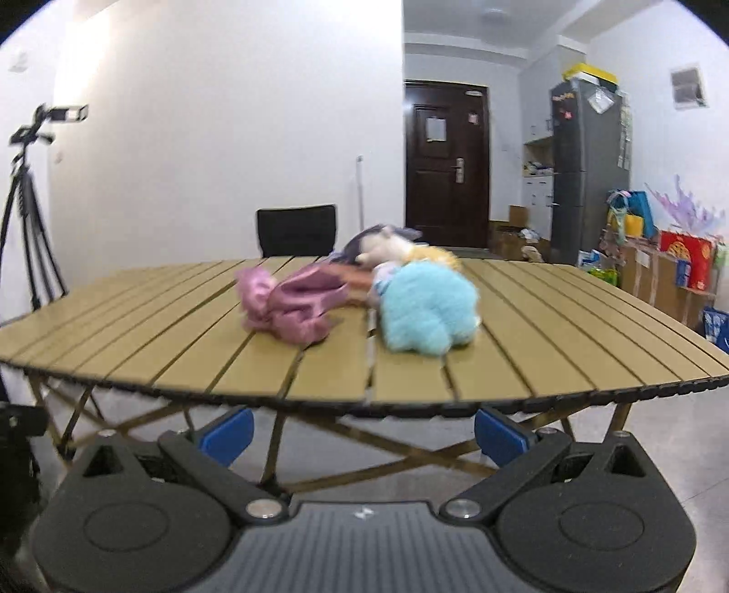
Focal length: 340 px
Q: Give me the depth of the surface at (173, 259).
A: roughly 191.1 cm
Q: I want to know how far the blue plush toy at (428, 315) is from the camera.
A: roughly 27.3 cm
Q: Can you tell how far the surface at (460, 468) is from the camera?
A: roughly 30.5 cm
